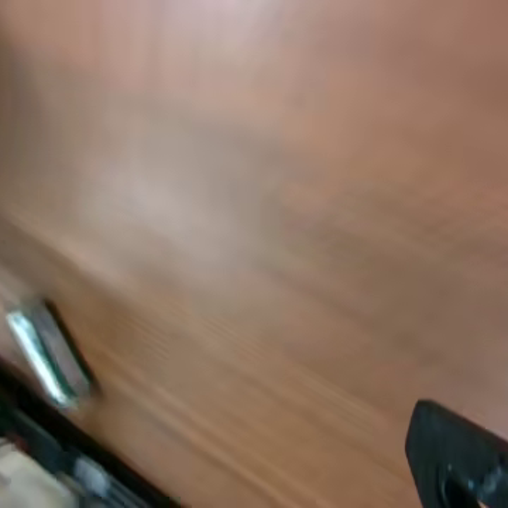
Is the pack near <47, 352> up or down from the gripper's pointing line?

down

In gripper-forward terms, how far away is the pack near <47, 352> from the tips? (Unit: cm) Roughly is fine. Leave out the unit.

25

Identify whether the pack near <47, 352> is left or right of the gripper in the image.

left

